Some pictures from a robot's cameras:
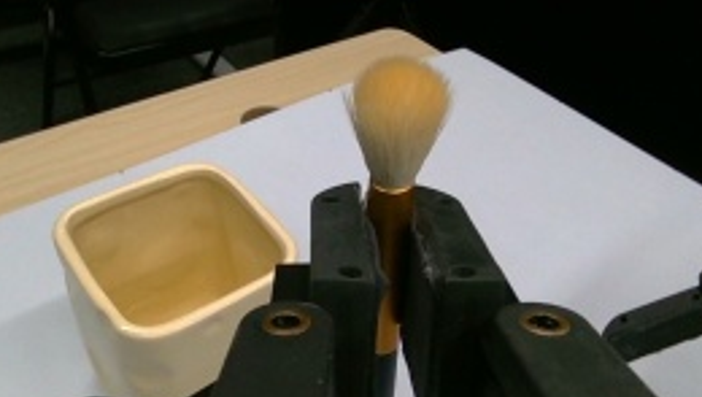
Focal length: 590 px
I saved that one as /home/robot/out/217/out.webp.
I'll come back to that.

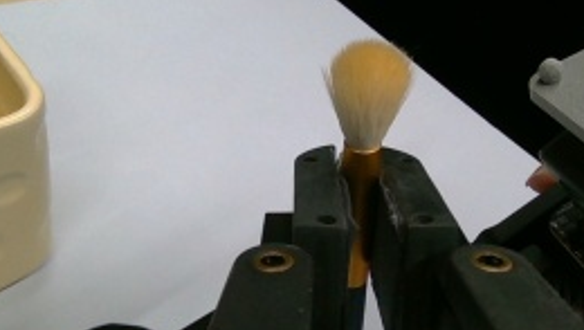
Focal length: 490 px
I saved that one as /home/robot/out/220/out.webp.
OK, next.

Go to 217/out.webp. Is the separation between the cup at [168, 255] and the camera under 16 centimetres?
no
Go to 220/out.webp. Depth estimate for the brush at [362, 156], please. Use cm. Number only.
10.1
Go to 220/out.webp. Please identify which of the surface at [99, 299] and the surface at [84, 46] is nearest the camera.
surface at [99, 299]
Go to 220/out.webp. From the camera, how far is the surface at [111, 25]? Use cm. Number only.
39.9
